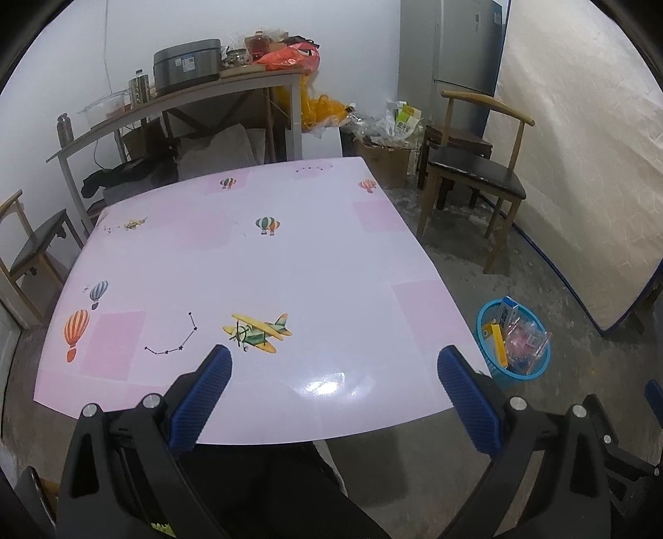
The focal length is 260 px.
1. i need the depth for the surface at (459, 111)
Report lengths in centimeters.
Approx. 128.1cm
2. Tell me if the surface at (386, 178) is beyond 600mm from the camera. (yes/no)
Yes
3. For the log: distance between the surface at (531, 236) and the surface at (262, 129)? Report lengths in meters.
Approx. 1.647m
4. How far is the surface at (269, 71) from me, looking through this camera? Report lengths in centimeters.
Approx. 67.3cm
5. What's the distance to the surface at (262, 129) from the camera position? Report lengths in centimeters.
Approx. 119.5cm
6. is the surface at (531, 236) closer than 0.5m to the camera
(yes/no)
No
